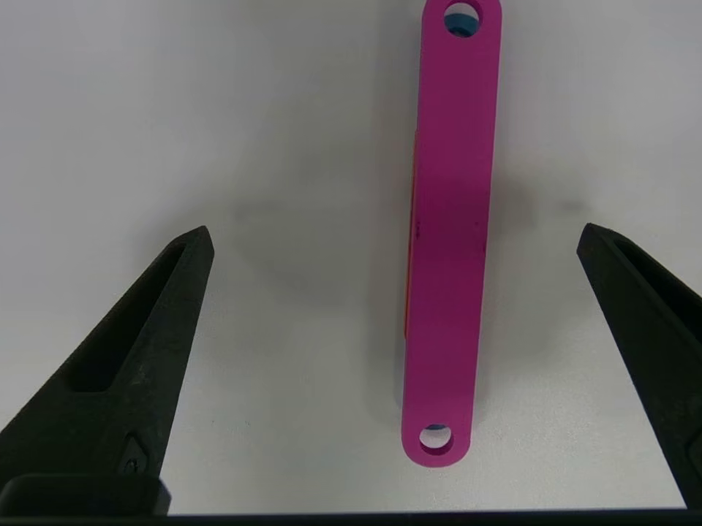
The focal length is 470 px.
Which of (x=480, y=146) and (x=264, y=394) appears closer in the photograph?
(x=480, y=146)

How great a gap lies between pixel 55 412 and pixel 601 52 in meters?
0.15

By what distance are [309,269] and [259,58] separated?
6.2 centimetres

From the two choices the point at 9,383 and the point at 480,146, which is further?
the point at 9,383

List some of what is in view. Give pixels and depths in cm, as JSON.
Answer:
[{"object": "pink strip", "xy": [448, 242], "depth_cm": 12.4}, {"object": "white table", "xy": [45, 110], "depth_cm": 13.8}]

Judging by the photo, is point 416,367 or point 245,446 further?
point 245,446

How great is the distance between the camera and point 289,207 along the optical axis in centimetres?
13.9

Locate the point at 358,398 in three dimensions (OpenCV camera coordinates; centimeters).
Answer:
(0.3, 4.2, 14.7)

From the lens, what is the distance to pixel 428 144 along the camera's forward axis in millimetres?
120

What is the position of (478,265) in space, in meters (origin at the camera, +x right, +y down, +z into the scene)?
(0.034, 0.001, 0.125)

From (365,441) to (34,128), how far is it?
136 millimetres

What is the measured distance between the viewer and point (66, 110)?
13.8 centimetres

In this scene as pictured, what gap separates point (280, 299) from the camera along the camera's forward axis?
143mm

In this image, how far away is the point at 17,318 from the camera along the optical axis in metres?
0.15

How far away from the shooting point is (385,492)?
151 mm

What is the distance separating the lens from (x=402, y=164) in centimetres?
13.7

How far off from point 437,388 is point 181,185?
9.4cm

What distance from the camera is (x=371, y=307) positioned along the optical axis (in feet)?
0.47
